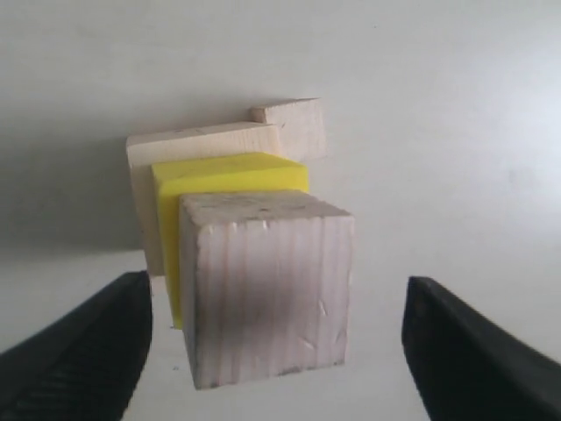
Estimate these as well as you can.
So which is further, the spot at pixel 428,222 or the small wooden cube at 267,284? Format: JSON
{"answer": "spot at pixel 428,222"}
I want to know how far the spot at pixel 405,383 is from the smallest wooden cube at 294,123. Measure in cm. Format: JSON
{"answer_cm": 27.3}
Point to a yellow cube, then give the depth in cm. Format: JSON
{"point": [229, 175], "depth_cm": 16.9}
